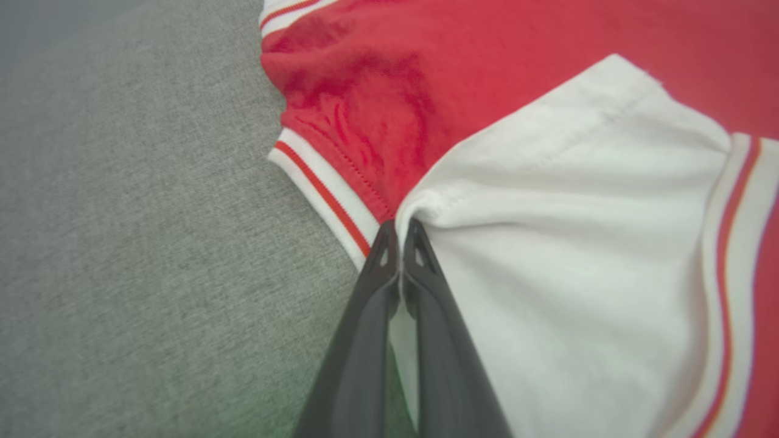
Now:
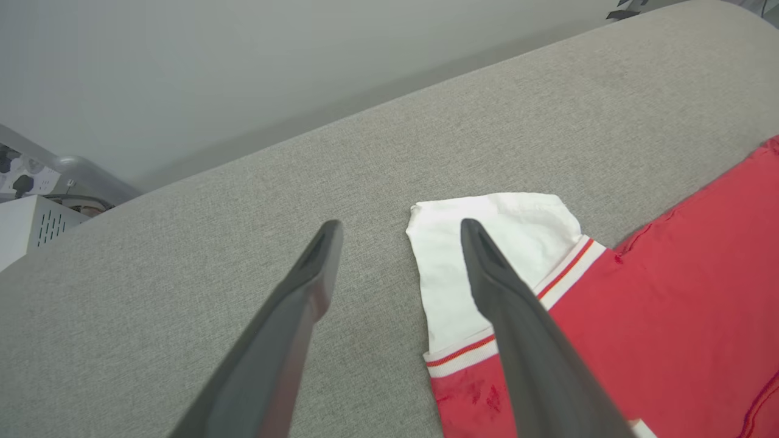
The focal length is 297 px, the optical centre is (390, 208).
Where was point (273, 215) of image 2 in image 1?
[157, 24]
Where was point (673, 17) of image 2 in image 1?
out of view
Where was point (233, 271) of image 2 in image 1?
[82, 99]
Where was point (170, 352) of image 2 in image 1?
out of view
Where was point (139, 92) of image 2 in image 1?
out of view
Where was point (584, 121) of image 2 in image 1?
out of view
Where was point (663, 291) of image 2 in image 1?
out of view
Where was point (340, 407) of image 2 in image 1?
[220, 295]
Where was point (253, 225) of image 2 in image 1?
[126, 40]
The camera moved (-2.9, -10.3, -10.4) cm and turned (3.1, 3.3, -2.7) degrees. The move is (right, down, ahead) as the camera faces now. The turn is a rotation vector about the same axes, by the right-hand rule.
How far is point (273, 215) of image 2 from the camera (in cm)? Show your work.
Match in image 1: (157, 24)
Lens distortion: too large to triangulate
Depth ≈ 25.4 cm
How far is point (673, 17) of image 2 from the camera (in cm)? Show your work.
Match in image 1: out of view, so can't triangulate
Depth ≈ 41.0 cm
